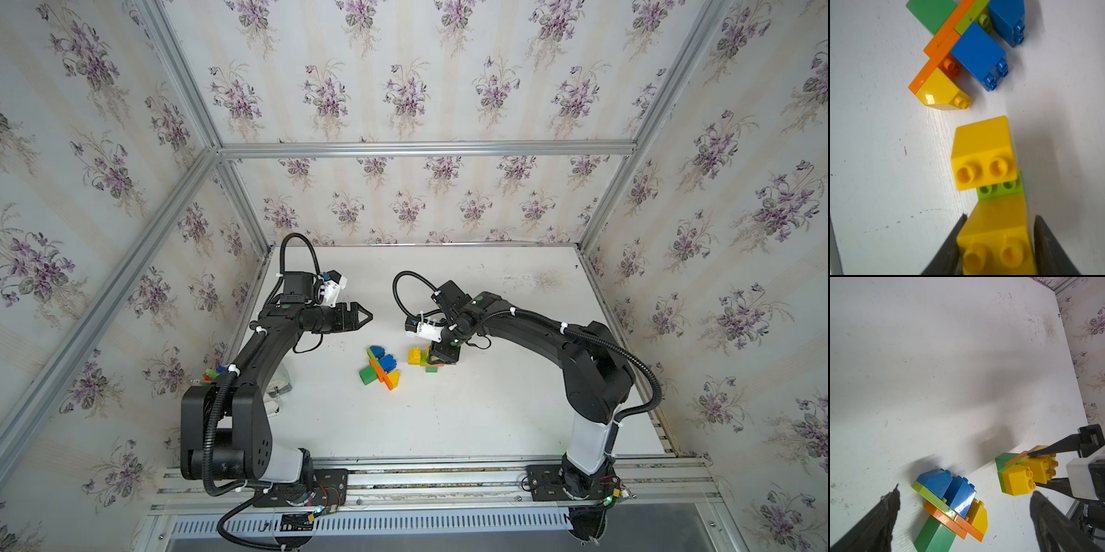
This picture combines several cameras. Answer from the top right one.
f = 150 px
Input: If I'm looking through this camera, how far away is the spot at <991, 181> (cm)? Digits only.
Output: 8.0
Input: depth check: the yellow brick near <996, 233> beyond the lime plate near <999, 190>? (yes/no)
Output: No.
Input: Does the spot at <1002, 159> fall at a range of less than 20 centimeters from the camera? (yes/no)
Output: Yes.
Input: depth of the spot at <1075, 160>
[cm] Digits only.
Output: 13.6
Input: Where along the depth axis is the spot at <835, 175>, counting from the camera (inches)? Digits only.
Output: 8.8
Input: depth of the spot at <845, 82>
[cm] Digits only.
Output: 21.6
